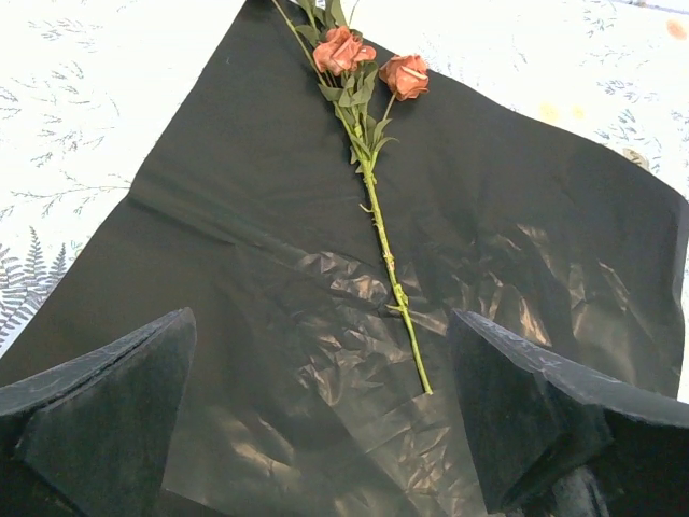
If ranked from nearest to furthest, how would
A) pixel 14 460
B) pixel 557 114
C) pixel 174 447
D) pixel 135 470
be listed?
pixel 14 460 → pixel 135 470 → pixel 174 447 → pixel 557 114

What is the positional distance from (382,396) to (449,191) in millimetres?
208

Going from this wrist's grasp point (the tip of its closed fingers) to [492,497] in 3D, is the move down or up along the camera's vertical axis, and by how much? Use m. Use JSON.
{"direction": "down", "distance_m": 0.037}

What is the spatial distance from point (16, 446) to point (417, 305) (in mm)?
370

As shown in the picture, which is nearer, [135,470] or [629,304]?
[135,470]

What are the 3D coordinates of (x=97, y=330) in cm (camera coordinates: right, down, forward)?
(-18.3, 5.3, 33.3)

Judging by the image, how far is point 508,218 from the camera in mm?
468

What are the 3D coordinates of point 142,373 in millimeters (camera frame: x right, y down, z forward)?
(-47, 27, 106)

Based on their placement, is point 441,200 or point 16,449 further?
point 441,200

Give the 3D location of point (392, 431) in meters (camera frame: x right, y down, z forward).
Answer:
(0.039, 0.142, 0.379)

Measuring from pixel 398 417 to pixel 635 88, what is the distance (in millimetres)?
517

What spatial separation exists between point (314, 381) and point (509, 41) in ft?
1.492

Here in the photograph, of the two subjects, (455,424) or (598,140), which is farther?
(598,140)

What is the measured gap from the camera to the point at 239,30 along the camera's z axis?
17.51 inches

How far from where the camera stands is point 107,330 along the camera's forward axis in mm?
335

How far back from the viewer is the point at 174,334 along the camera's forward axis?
0.129 meters

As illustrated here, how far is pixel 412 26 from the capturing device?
515 millimetres

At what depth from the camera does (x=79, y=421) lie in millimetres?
79

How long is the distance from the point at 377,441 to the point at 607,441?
33.0 cm

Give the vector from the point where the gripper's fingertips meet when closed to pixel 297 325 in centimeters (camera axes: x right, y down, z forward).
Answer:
(-3.1, 3.5, 23.1)

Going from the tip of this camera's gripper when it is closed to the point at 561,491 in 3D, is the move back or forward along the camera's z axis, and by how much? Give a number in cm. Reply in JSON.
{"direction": "back", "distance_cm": 7.0}

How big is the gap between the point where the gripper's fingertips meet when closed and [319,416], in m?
0.240

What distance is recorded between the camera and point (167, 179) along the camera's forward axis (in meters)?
0.381

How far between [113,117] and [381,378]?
0.316 meters

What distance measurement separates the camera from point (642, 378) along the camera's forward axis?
465 mm

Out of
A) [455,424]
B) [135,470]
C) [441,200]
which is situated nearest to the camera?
[135,470]

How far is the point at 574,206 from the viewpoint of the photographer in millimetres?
494
